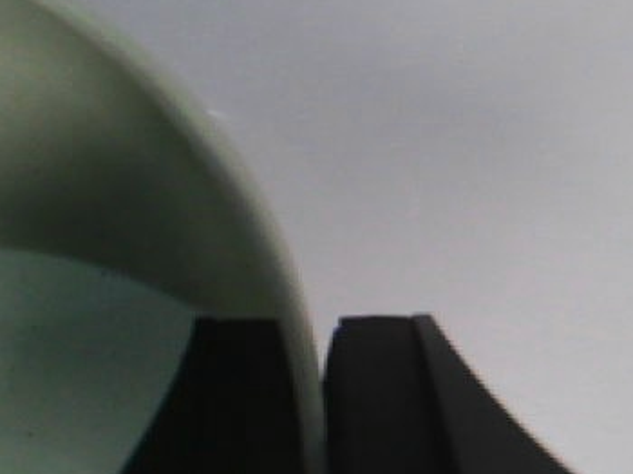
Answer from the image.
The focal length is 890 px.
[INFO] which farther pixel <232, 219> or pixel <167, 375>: Pixel <232, 219>.
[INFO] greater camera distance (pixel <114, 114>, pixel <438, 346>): Pixel <114, 114>.
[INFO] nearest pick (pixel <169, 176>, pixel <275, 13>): Pixel <169, 176>.
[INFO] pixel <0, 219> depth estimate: 0.159 m.
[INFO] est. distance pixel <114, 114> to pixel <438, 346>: 0.074 m.
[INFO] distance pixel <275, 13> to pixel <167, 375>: 0.110 m.
